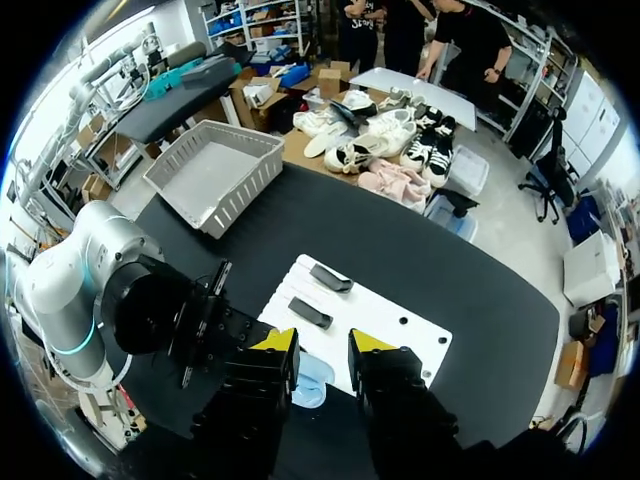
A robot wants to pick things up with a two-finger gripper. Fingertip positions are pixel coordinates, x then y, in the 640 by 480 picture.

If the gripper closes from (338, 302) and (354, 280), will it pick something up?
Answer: Yes

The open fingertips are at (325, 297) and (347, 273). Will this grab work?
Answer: Yes

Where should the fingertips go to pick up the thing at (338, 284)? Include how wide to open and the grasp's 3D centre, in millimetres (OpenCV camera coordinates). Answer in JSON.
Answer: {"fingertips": [[324, 293], [338, 271]], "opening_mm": 42, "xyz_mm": [11, 48, 329]}

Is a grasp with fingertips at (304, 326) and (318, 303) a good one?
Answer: Yes

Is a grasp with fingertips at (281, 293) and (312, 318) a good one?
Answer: No

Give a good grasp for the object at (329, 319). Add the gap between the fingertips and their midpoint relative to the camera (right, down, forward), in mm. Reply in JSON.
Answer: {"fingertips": [[304, 326], [318, 303]], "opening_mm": 42, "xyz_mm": [-19, 96, 310]}

